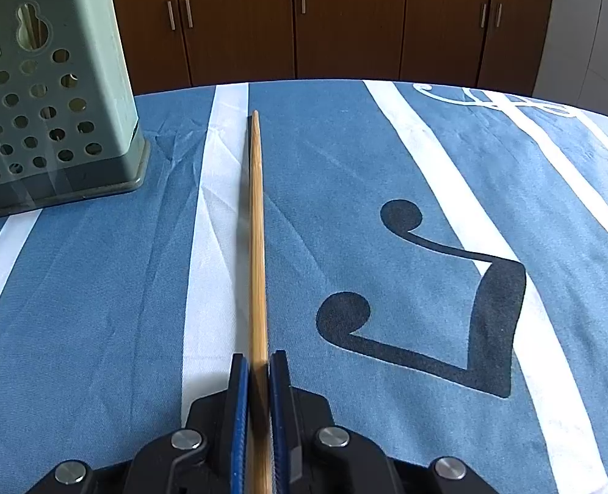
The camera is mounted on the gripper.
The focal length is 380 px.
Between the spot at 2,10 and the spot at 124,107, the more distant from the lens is the spot at 124,107.
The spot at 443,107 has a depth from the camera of 0.295 meters.
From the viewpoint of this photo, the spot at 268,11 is 1.102 meters away.
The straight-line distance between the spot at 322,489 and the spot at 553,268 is 0.170 meters.
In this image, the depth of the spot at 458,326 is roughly 0.144 meters.
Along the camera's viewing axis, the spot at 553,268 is 0.169 meters out.
